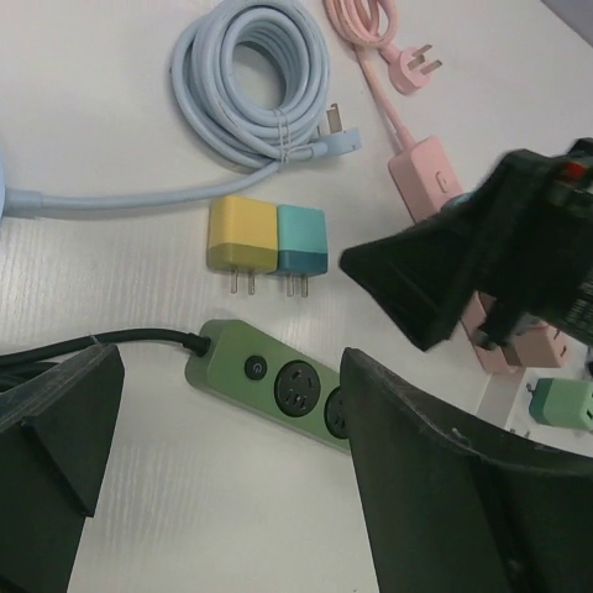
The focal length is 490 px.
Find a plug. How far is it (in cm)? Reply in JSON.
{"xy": [242, 222], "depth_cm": 30.5}
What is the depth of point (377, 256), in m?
0.264
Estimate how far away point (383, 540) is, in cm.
10.0
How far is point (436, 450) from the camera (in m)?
0.073
